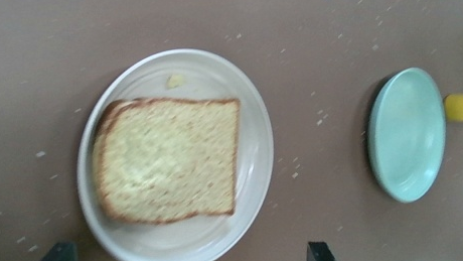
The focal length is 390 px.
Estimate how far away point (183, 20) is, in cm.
37.8
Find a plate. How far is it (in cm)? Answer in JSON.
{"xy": [175, 249], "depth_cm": 36.1}
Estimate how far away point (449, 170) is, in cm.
71.5
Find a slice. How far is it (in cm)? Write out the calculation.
Position in the image: (164, 151)
Edges: (165, 222), (167, 99)
Apparent size = √((167 − 165)² + (222 − 99)²) = 123 px
Actual size ≈ 10.8 cm
Distance from the camera = focal length × actual size ÷ apparent size = 390 × 10.8 ÷ 123 = 34.2 cm
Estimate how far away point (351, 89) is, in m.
0.536
